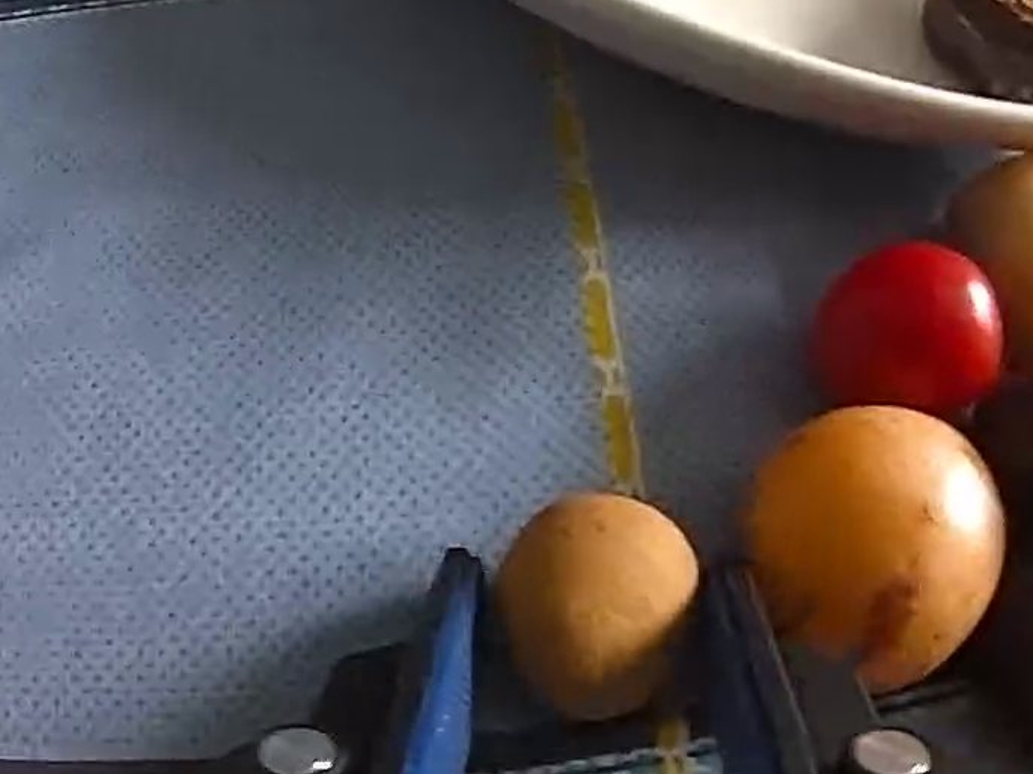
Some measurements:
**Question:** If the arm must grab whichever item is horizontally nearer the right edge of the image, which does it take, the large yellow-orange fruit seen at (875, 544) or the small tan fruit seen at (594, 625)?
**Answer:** the large yellow-orange fruit

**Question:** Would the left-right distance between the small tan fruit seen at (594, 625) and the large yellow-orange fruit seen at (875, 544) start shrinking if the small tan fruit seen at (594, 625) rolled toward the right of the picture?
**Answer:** yes

